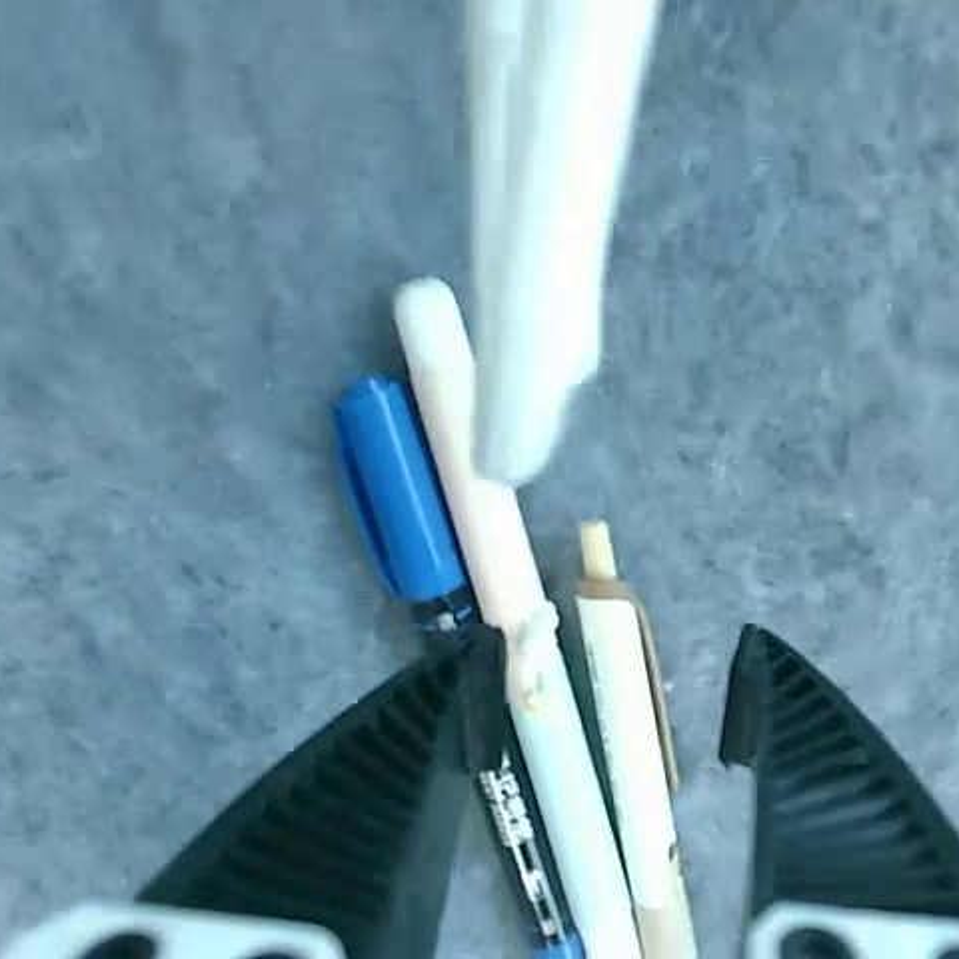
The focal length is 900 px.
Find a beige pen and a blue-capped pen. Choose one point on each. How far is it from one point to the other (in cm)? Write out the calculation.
Beige pen: pixel (626, 700), depth: about 17.1 cm
Blue-capped pen: pixel (396, 488), depth: about 15.8 cm
Gap in the image plane: about 5.8 cm
Depth gap = 17.1 - 15.8 = 1.3 cm
Distance = sqrt(gap in the image plane^2 + depth gap^2) = sqrt(5.8^2 + 1.3^2) = 5.9 cm
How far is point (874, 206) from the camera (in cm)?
17.1
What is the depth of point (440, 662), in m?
0.117
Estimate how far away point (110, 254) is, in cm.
15.7
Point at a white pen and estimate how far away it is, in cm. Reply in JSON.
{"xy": [480, 500], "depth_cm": 16.1}
